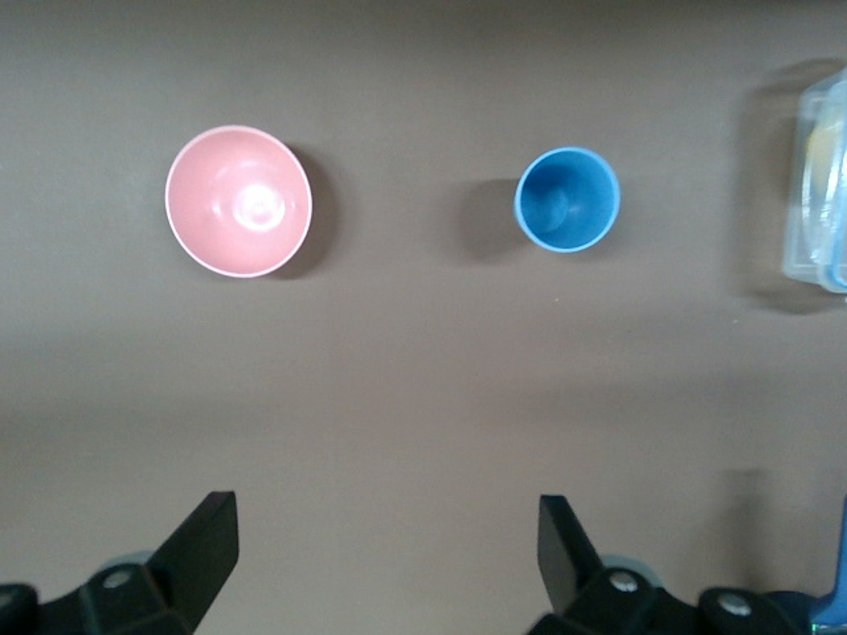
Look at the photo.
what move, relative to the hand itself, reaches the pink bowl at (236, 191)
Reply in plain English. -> Shift 0.175 metres left, 0.147 metres up and 0.365 metres forward.
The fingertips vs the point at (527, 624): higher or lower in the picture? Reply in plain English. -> The fingertips are higher in the picture.
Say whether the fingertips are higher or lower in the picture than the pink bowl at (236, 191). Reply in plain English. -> The fingertips are lower in the picture.
